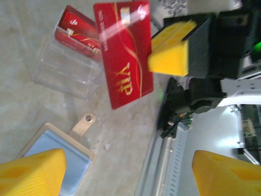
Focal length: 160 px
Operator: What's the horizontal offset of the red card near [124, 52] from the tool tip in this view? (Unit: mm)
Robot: left by 4 mm
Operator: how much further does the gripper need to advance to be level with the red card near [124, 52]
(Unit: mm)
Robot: approximately 73 mm
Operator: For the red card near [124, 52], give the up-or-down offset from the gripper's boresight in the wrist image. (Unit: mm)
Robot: up by 47 mm
